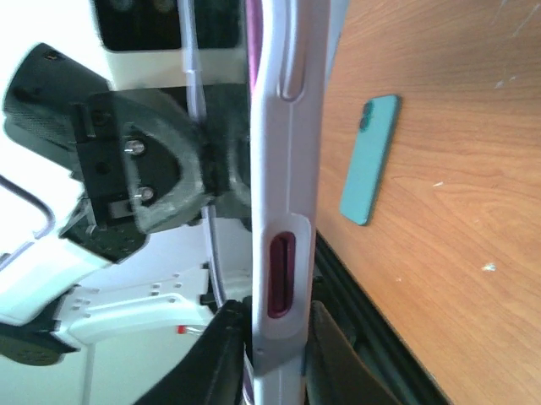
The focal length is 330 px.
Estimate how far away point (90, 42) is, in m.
0.554
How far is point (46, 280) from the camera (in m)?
0.326
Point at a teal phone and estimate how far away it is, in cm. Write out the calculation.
Location: (380, 111)
Edge pixels: (352, 221), (384, 96)
Apparent size = √((384 − 352)² + (221 − 96)²) = 129 px
True size ≈ 14.6 cm
Distance = focal length × true size / apparent size = 330 × 14.6 / 129 = 37.3 cm
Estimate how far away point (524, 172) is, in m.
0.202
